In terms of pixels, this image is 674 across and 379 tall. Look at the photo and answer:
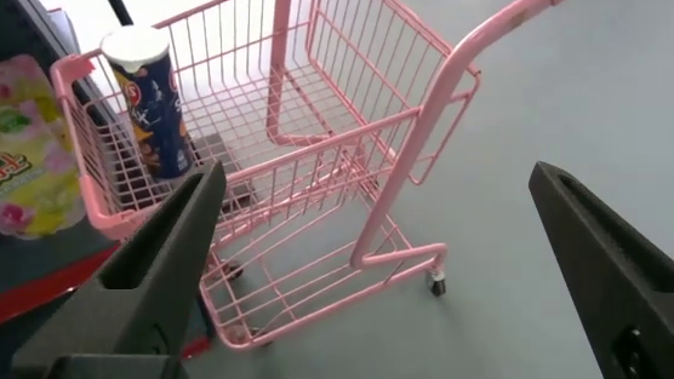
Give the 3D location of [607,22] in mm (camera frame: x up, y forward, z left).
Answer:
(798, 1857, -1293)

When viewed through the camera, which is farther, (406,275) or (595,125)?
(595,125)

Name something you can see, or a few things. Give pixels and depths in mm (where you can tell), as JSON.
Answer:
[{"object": "cart", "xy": [359, 115]}, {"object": "chip can", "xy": [153, 103], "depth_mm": 473}]

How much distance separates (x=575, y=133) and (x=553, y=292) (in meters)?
0.67

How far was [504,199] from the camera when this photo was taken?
4.320 feet

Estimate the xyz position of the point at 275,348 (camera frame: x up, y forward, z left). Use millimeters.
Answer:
(-417, 1048, 159)

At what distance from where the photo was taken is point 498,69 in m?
1.65

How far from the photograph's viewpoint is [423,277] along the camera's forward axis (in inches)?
45.84

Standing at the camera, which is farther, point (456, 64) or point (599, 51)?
point (599, 51)

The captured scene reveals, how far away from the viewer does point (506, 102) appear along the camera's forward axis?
61.12 inches

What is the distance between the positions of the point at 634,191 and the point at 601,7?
109.9cm

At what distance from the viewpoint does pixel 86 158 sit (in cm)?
48.2

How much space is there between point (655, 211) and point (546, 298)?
21.79 inches

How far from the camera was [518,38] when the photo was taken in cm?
176.5

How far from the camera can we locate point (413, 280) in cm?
115.9

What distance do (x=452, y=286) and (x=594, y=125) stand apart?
3.005ft

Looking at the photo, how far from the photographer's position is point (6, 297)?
0.60 m
